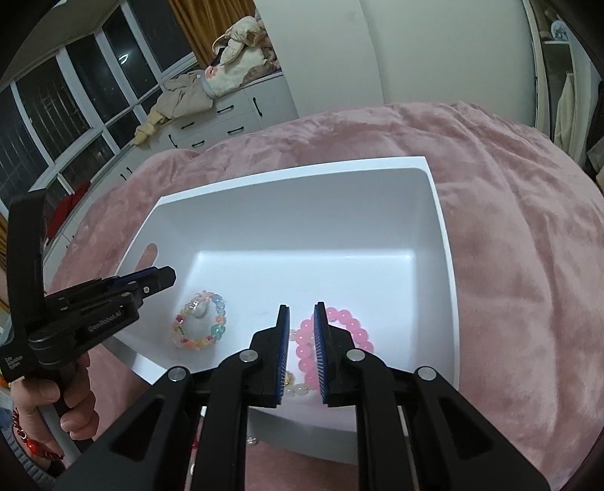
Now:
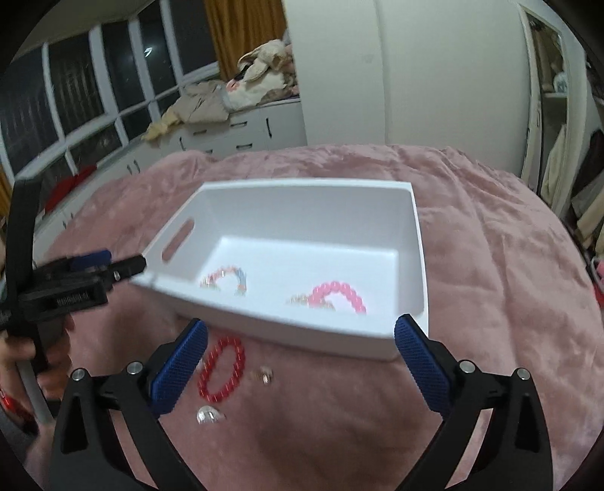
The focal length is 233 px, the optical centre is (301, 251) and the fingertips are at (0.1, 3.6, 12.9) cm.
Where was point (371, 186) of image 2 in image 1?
[373, 168]
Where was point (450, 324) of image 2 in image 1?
[487, 362]
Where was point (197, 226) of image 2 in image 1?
[161, 249]
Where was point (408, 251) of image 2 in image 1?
[428, 252]
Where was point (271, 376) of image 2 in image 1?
[257, 440]
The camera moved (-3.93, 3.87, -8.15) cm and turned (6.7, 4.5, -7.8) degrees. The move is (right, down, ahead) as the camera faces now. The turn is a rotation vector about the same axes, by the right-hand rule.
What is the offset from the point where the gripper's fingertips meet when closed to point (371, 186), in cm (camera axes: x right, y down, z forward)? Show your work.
Same point in image 1: (373, 168)
Lens distortion: small
With the camera's turn undone = (373, 168) rotated by (-6.7, -4.5, 7.8) degrees = (360, 208)
Parallax in y = 208 - 186 = 22 px
Pixels from centre = 208 - 251 = -43 px
Depth = (focal length × move down - pixels from centre × move ahead) / parallax = (233 × 3.87 - (-43) × (-8.15)) / 22 = (901.71 - 350.45) / 22 = 551.26 / 22 = 25.1 cm
Right of the camera ≈ 8.0 cm
Down from the camera ≈ -7.5 cm
Offset = (right, down, depth) - fingertips = (8.0, -7.5, 25.1) - (0.1, 3.6, 12.9) = (7.9, -11.1, 12.2) cm
Between the fingers? no
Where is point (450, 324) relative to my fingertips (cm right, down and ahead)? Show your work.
Same point in image 1: (487, 362)
Lens distortion: too large to triangulate
Depth by eye ≈ 20.2 cm
Right of the camera ≈ 15.9 cm
Down from the camera ≈ 7.8 cm
Offset = (right, down, depth) - fingertips = (15.9, 7.8, 20.2) - (0.1, 3.6, 12.9) = (15.8, 4.2, 7.3) cm
Between the fingers? no
